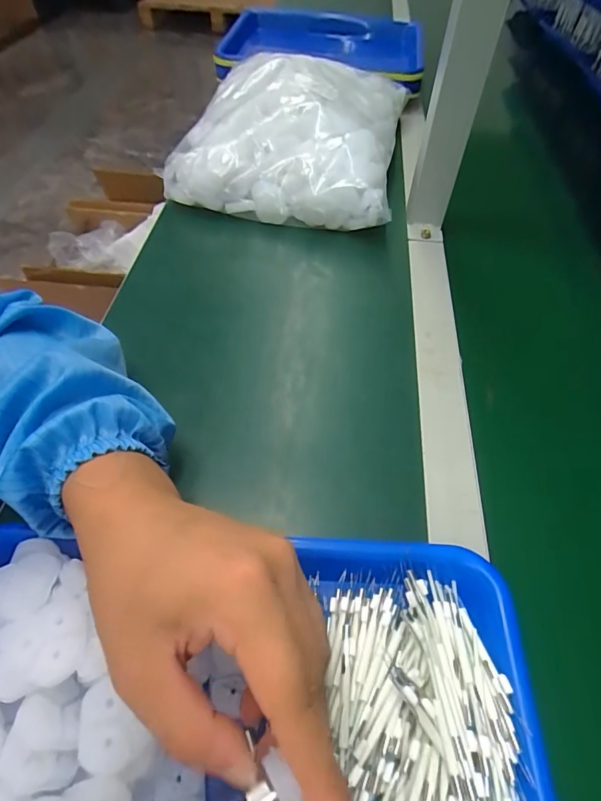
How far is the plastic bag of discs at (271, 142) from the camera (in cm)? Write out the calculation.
Edges: (167, 157), (392, 157)
Real span ≈ 28.7 cm
Span in pixels = 392 - 167 = 225 px
Focal length ≈ 430 px
Distance = focal length · real span / span in pixels = 430 · 28.7 / 225 = 54.8 cm
